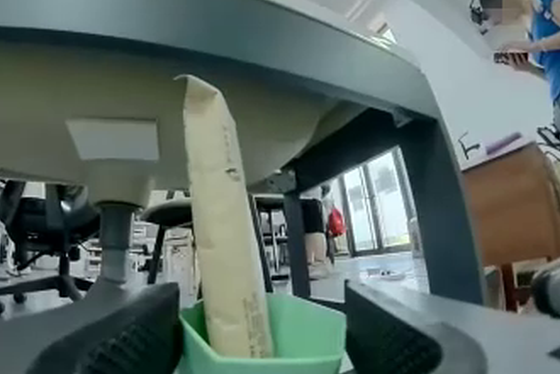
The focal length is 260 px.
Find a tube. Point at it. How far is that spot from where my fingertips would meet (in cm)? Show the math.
Where the fingertips would meet: pixel (280, 280), depth ≈ 11.0 cm
Tube: pixel (229, 220), depth ≈ 11.4 cm
Ahead = object depth - fingertip depth = 11.4 - 11.0 = 0.4 cm
Right of the fingertips ≈ -2.3 cm
Down from the fingertips ≈ -2.7 cm
Total distance = √(ahead² + right² + down²) = √(0.4² + (-2.3)² + (-2.7)²) = 3.6 cm
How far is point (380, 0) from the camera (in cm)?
426.6
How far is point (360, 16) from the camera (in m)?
4.688
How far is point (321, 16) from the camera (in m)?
0.230
